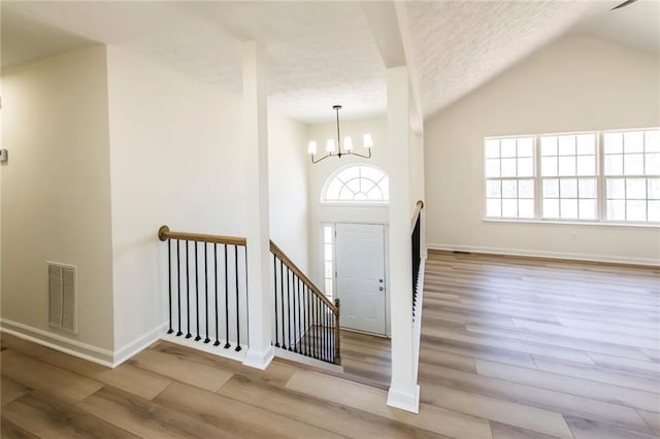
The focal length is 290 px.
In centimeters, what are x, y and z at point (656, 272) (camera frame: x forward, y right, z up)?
(424, 471, -77)

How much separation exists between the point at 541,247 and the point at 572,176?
1.33 m

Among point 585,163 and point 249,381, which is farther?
point 585,163

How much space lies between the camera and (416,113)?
3.99 metres

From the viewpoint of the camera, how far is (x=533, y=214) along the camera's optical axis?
5.31 meters

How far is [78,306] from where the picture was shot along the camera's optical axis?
2379mm

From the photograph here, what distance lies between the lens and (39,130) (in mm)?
2490

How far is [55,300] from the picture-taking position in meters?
2.48

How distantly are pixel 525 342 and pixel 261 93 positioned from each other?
9.56 feet

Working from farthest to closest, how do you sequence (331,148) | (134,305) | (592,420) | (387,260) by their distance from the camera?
(387,260) → (331,148) → (134,305) → (592,420)

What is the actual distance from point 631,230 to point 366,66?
5.10 metres

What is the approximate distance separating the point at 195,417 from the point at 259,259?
3.31 feet

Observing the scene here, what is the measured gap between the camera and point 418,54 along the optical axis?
9.09 feet

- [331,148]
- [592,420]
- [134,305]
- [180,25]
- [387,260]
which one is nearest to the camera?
[592,420]

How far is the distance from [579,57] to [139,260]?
6898 mm

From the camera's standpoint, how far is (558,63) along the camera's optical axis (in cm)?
497

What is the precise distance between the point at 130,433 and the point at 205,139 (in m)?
2.49

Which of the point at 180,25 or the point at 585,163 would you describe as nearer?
the point at 180,25

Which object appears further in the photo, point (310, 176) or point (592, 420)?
point (310, 176)

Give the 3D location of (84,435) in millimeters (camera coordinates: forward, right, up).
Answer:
(1586, -1329, -1168)

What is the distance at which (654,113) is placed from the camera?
455cm

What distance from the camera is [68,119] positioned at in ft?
7.70

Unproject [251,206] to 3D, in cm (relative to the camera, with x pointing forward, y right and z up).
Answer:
(219, -59, 10)
